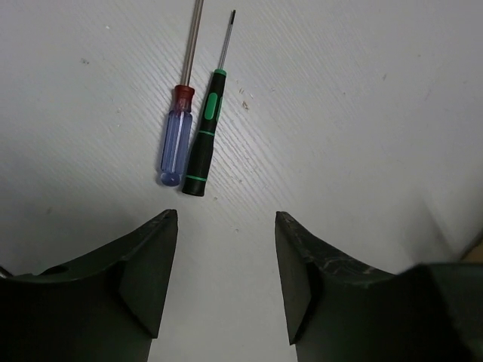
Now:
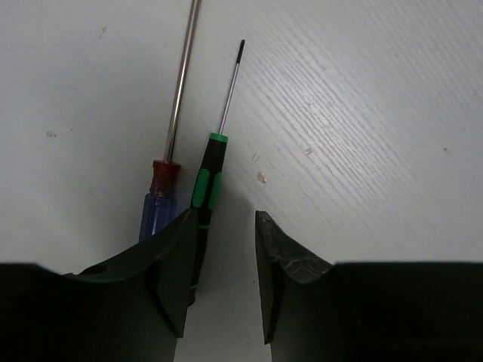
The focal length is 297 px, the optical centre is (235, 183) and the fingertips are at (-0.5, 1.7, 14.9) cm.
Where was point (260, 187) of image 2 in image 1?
[245, 111]
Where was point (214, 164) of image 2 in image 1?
[219, 90]
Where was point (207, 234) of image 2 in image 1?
[213, 140]
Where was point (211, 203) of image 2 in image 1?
[217, 118]
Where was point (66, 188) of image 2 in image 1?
[97, 106]
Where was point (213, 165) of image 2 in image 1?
[218, 91]
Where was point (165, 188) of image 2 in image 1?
[186, 105]
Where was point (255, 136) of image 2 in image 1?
[241, 75]
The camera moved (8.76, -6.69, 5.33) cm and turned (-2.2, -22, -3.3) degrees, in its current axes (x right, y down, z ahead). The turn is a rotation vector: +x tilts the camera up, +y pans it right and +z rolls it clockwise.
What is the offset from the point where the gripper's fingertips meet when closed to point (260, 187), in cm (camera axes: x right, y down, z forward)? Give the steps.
Same point in image 1: (245, 111)
Lens distortion: small
Without the rotation = (245, 111) rotated by (2.2, 22, 3.3) degrees = (373, 95)
Disparity in x = 373 - 260 = 113 px
Pixels from centre = 373 - 235 = 138 px
Depth = (focal length × move right - pixels from centre × move ahead) / disparity = (297 × 8.76 - 138 × 5.33) / 113 = (2601.72 - 735.54) / 113 = 1866.18 / 113 = 16.5 cm
Right of the camera = (x - centre x) × depth / focal length = (260 - 235) × 16.5 / 297 = 1.4 cm
Down from the camera = (y - centre y) × depth / focal length = (187 - 183) × 16.5 / 297 = 0.2 cm
From the fingertips = (right, down, depth) - fingertips = (1.4, 0.2, 16.5) - (-0.5, 1.7, 14.9) = (1.9, -1.5, 1.6) cm
Would the fingertips close on that exact spot? no
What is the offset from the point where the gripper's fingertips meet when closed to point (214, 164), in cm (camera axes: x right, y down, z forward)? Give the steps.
Same point in image 1: (219, 90)
Lens distortion: small
Without the rotation = (219, 90) rotated by (2.2, 22, 3.3) degrees = (344, 74)
Disparity in x = 344 - 214 = 130 px
Pixels from centre = 344 - 235 = 109 px
Depth = (focal length × move right - pixels from centre × move ahead) / disparity = (297 × 8.76 - 109 × 5.33) / 130 = (2601.72 - 580.97) / 130 = 2020.75 / 130 = 15.5 cm
Right of the camera = (x - centre x) × depth / focal length = (214 - 235) × 15.5 / 297 = -1.1 cm
Down from the camera = (y - centre y) × depth / focal length = (164 - 183) × 15.5 / 297 = -1.0 cm
From the fingertips = (right, down, depth) - fingertips = (-1.1, -1.0, 15.5) - (-0.5, 1.7, 14.9) = (-0.6, -2.7, 0.6) cm
Would the fingertips close on that exact spot? no
